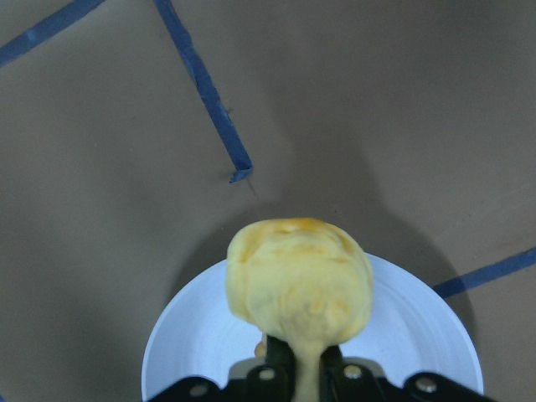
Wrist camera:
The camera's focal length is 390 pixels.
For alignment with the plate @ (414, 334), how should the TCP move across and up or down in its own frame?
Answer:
right by 7.5 cm; down by 2.9 cm
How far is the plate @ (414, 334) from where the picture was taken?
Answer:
about 23.5 cm
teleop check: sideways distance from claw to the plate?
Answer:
right by 7.5 cm
